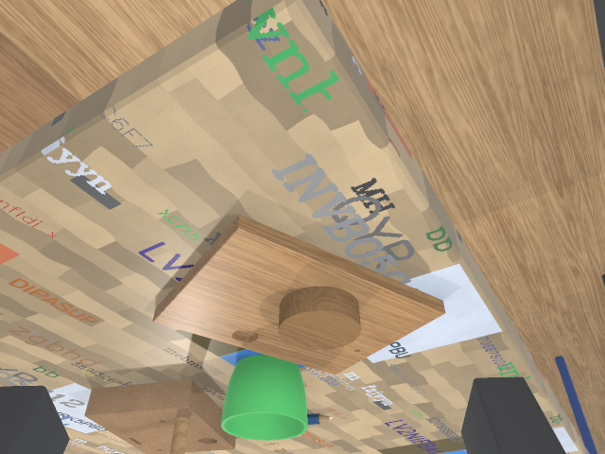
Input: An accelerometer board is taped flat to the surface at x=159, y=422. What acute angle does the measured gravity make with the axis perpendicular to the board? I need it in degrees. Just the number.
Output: 1
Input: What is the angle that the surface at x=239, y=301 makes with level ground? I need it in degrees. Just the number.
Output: 0
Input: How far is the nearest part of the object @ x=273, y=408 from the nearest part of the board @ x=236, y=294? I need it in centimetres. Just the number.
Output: 1.0
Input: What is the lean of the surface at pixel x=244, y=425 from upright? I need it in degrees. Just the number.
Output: 2
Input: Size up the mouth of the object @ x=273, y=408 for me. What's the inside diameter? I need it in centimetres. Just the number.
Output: 6.2
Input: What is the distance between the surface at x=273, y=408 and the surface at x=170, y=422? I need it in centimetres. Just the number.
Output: 13.5
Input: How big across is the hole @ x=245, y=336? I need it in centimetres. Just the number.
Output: 1.9
